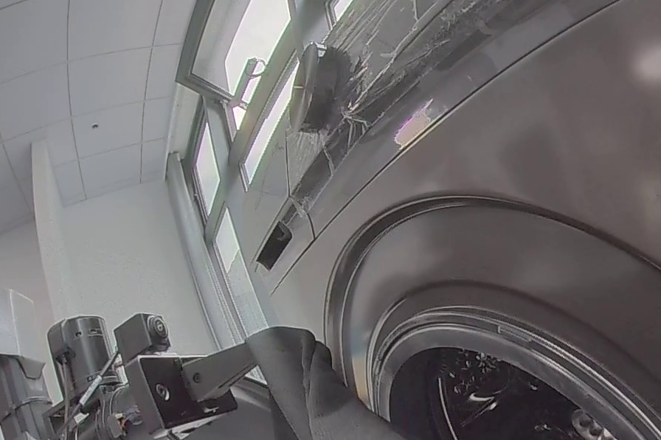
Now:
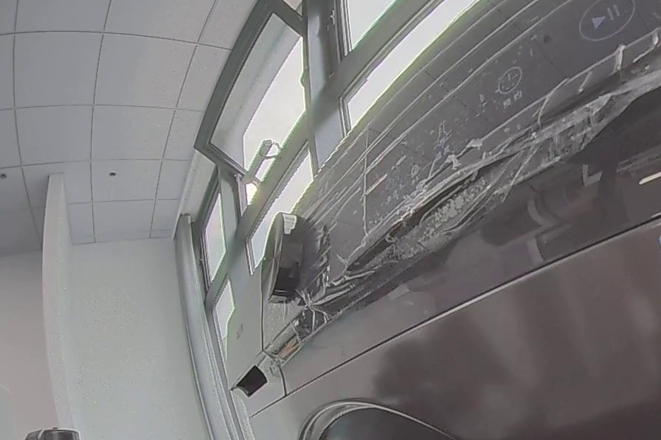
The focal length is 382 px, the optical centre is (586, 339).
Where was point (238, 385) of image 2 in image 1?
[258, 262]
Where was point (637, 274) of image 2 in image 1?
out of view
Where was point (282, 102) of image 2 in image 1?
[263, 19]
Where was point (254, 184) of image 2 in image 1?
[241, 107]
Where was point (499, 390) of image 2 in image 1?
[560, 134]
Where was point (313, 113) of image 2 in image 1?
[299, 20]
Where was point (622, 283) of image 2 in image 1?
out of view
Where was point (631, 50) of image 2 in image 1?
out of view
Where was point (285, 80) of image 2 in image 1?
out of view
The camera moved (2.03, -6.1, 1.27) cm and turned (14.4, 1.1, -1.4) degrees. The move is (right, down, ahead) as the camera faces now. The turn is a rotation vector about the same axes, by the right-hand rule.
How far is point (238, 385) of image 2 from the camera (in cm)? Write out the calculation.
Match in image 1: (258, 262)
Lens distortion: too large to triangulate
Estimated depth ≈ 33.0 cm
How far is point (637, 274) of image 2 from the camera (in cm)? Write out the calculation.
Match in image 1: out of view, so can't triangulate
Estimated depth ≈ 10.4 cm
